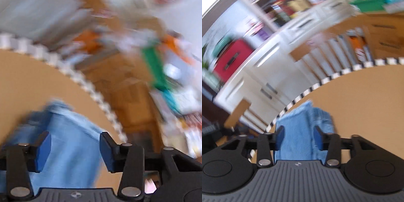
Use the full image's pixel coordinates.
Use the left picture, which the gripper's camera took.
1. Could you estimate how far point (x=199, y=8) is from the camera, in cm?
Roughly 112 cm.
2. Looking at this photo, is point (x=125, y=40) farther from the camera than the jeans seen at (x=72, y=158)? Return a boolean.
true
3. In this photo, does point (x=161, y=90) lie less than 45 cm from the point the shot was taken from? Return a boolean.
false
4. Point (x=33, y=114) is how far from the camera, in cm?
Estimated at 30 cm.
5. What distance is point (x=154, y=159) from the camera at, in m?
0.10 m.
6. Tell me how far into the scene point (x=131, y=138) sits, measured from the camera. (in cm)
It's roughly 109 cm from the lens.
